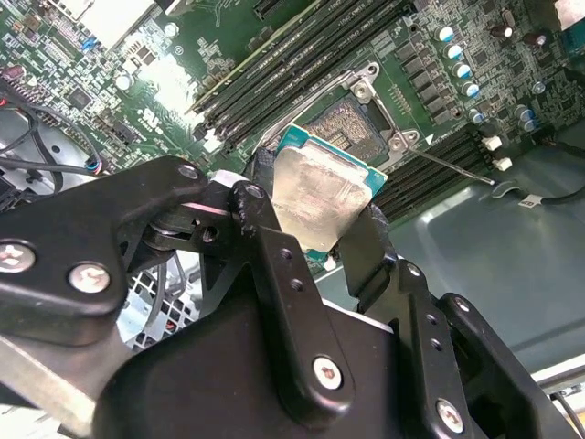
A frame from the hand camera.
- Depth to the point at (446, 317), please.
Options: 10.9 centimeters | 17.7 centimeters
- 10.9 centimeters
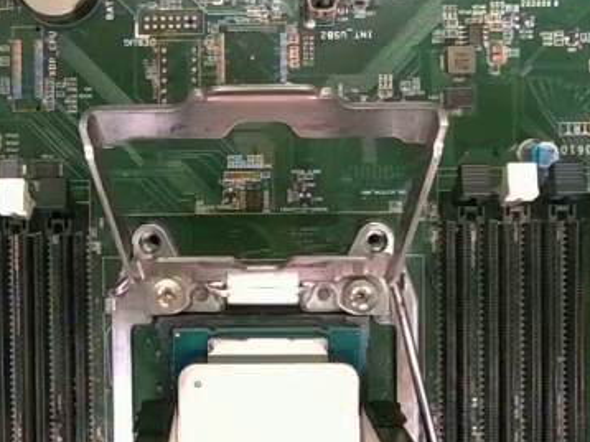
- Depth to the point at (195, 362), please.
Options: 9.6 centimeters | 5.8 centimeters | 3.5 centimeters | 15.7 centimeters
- 15.7 centimeters
